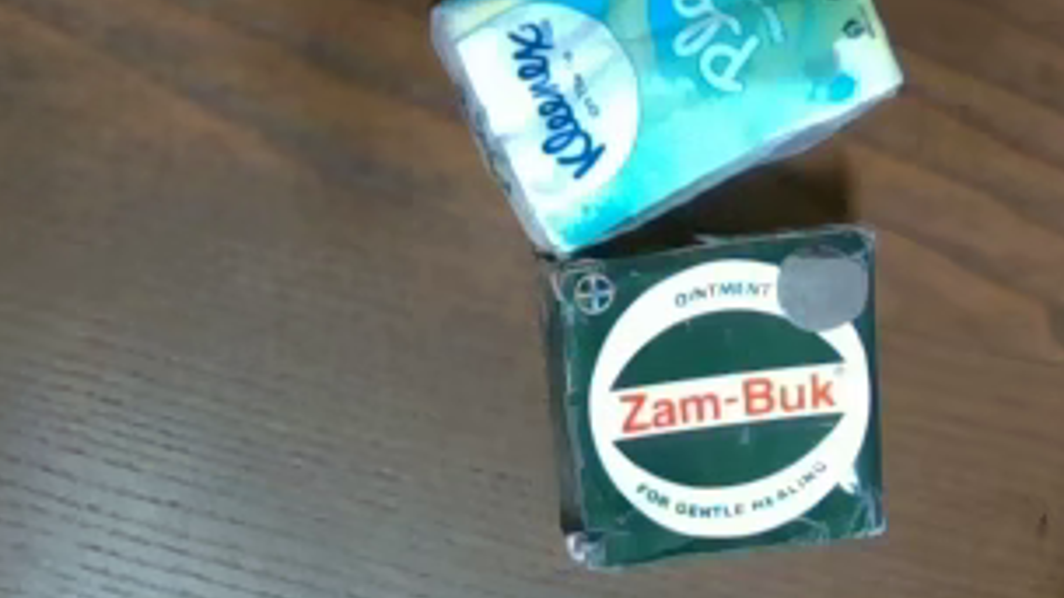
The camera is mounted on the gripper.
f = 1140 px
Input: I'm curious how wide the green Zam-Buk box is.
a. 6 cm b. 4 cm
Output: a
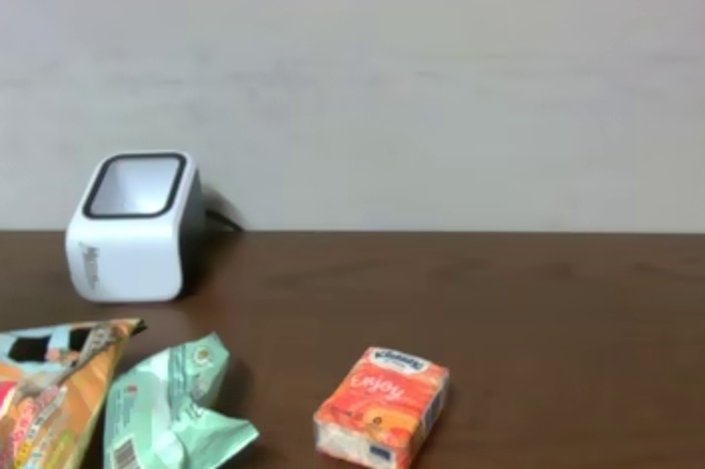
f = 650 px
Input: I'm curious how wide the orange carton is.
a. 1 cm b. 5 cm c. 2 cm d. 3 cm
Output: b
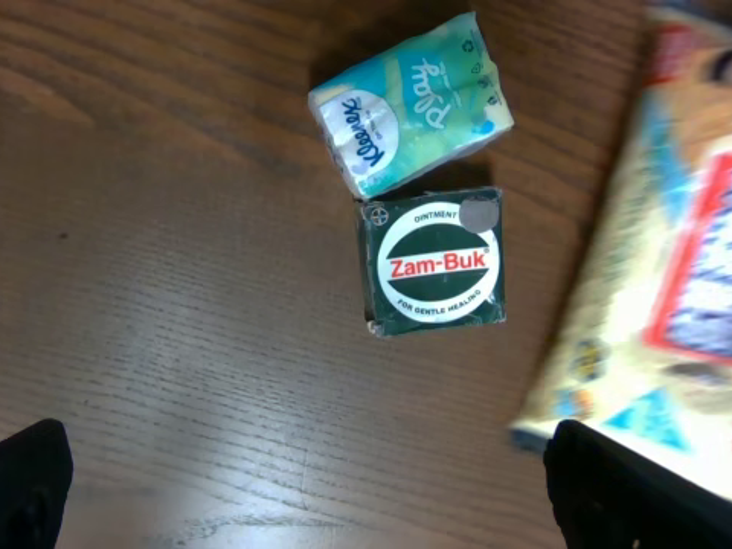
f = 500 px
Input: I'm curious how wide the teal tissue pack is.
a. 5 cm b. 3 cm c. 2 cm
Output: a
